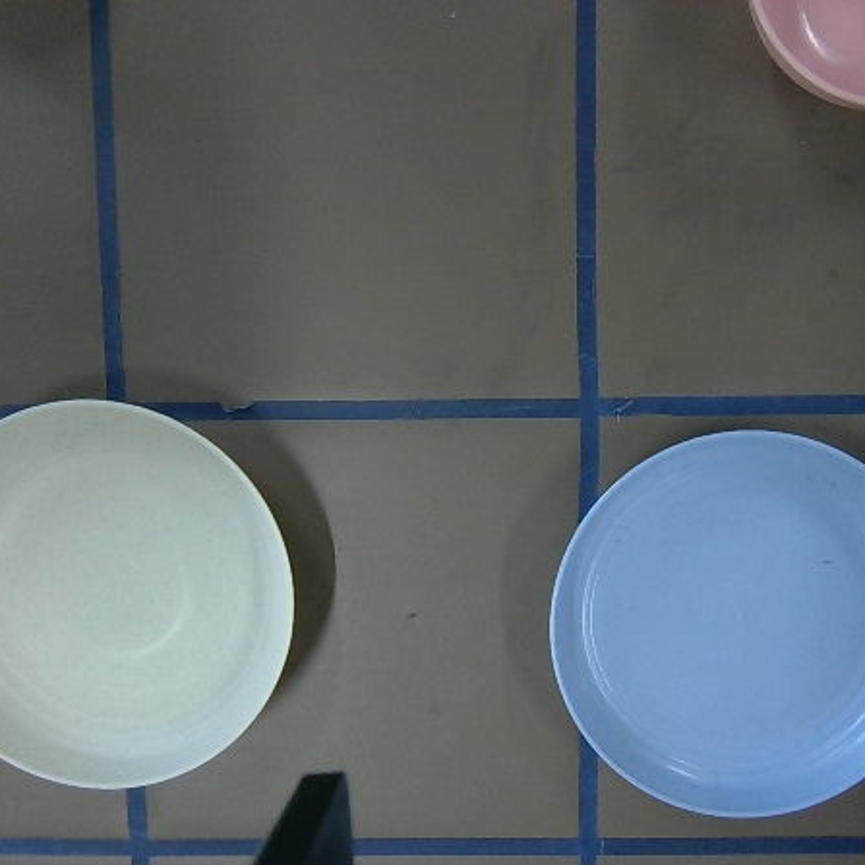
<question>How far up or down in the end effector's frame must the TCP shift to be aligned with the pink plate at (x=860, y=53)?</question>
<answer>up 0.228 m</answer>
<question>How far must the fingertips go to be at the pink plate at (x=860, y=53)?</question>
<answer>0.409 m</answer>
